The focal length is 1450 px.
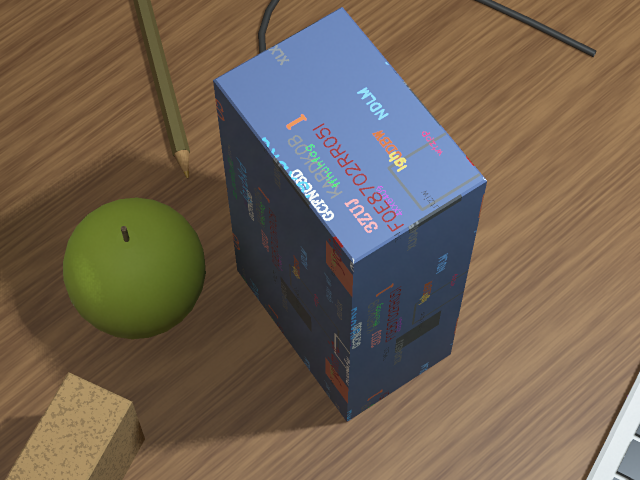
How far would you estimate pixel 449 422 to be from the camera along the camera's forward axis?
63.2 centimetres

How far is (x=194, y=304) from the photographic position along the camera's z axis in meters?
0.630

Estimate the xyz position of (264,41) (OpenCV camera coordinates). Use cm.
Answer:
(-2.7, -9.8, 71.6)

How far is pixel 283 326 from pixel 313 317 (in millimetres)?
62

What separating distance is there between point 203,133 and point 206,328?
0.333 ft

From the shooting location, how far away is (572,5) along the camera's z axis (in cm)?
72.9

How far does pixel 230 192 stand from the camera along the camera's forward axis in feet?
1.938

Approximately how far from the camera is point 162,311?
61.3 centimetres

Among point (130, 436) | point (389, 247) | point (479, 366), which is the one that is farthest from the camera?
point (479, 366)

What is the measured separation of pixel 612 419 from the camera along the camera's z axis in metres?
0.633

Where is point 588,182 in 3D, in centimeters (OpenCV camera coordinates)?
(12.7, -2.7, 68.5)

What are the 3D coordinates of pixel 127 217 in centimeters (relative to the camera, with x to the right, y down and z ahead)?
(-8.1, -1.0, 61.5)

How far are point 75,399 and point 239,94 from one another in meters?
0.153

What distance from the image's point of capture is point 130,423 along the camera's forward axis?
1.957 ft

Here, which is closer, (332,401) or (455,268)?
(455,268)

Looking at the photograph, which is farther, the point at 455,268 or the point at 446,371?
the point at 446,371

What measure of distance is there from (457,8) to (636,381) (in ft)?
0.706

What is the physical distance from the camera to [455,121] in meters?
0.699

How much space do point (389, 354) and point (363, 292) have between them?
8.2 cm

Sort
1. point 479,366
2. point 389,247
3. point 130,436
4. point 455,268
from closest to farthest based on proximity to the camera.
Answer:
point 389,247
point 455,268
point 130,436
point 479,366

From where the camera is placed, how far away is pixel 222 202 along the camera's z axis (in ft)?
2.232

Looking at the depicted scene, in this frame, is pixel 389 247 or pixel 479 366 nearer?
pixel 389 247

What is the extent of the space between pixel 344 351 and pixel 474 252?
12.6cm
